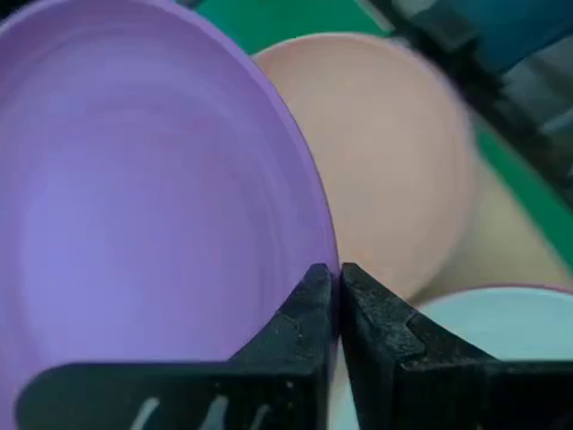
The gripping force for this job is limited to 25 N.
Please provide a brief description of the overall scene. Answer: A dark gripper is positioned at the rim of a large purple plate in the foreground. Behind it are a pinkish-beige plate and part of a pale green one, resting on a light brown surface. A bright green area and some dark, blurred items are visible in the background.
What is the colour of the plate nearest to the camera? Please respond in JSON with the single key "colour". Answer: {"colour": "purple"}
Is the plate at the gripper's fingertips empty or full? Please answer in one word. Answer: Empty
Is the pink plate at (393, 155) set back farther from the camera than the spot at (535, 329)? Answer: yes
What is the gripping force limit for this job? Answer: The limit is 25 N.
From this vantage point, how far off is pixel (225, 163)? Round it. Reply in plain English. Answer: The camera is separated from pixel (225, 163) by 14cm.
